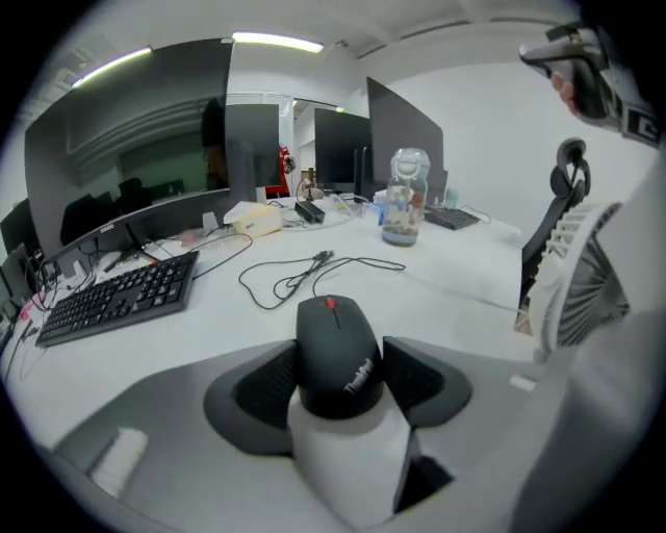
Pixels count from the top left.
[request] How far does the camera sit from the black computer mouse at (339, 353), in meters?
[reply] Maybe 0.090 meters.
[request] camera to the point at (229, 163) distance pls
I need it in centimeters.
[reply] Roughly 31.9 centimeters.
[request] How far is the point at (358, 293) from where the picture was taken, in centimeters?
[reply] Around 17.9 centimeters.
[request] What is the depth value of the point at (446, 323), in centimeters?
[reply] Maybe 13.3 centimeters.
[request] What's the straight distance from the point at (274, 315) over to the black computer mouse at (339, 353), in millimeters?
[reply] 86 millimeters
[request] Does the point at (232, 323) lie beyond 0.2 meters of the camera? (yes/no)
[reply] No
